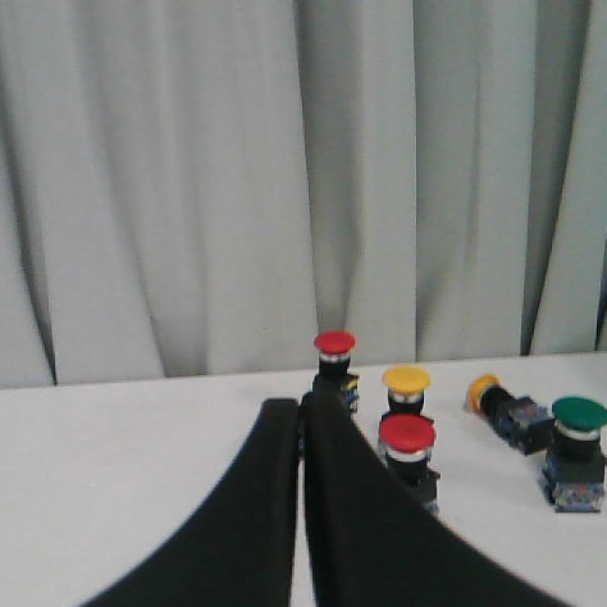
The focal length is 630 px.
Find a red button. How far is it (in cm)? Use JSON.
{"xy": [406, 432], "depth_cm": 41.8}
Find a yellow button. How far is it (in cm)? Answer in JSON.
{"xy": [406, 378], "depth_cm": 48.6}
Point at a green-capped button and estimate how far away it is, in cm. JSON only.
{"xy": [579, 412], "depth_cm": 43.4}
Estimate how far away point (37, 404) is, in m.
0.63
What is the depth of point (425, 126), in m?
0.62
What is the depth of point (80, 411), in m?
0.61
